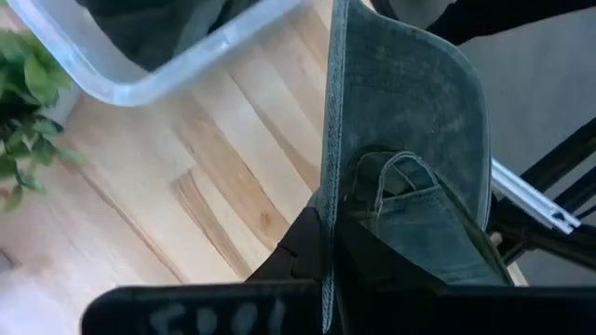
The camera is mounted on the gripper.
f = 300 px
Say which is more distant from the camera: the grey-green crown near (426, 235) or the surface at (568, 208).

The surface at (568, 208)

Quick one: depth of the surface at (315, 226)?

Roughly 0.089m

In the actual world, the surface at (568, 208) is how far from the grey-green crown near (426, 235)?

Roughly 0.492m

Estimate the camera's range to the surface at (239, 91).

Roughly 0.394m

